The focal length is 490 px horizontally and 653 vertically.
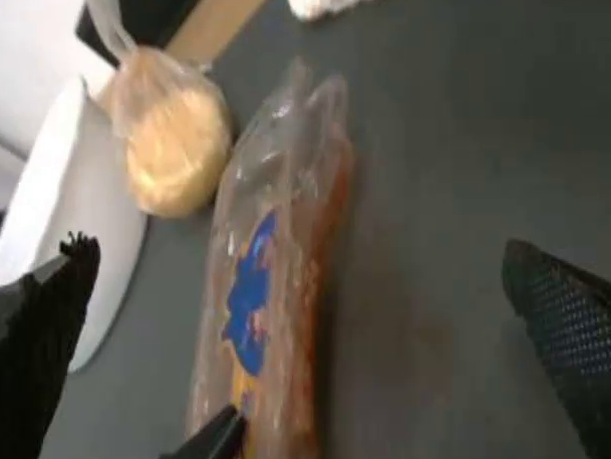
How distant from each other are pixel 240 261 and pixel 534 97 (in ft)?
0.454

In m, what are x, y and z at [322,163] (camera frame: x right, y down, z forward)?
(0.007, -0.024, 0.240)

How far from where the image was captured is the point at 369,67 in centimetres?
26.7

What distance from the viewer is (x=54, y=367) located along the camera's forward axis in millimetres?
95

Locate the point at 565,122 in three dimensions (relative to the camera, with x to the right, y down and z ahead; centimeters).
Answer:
(8.9, -2.8, 17.8)

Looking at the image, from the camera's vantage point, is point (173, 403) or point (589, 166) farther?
point (173, 403)

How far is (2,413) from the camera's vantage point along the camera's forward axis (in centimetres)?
7.7

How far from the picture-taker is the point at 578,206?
165 millimetres

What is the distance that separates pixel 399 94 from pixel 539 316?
0.148m

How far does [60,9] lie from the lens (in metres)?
0.737

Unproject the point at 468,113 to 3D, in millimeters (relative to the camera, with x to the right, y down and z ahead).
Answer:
(66, -36, 210)

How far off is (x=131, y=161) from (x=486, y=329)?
0.844 ft

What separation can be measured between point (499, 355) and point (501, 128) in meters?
0.068

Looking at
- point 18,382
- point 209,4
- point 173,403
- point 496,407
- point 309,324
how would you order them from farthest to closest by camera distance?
point 209,4 → point 173,403 → point 309,324 → point 496,407 → point 18,382

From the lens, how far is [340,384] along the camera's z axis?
21.0cm

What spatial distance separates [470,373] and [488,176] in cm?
5.8

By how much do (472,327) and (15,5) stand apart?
2.666ft

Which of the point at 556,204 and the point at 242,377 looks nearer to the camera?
the point at 556,204

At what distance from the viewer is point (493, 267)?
179mm

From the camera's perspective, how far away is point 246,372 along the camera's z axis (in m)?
0.212

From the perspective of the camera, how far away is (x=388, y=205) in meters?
0.225

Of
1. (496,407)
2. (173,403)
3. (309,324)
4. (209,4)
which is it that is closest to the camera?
(496,407)

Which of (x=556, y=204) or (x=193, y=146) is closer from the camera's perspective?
(x=556, y=204)
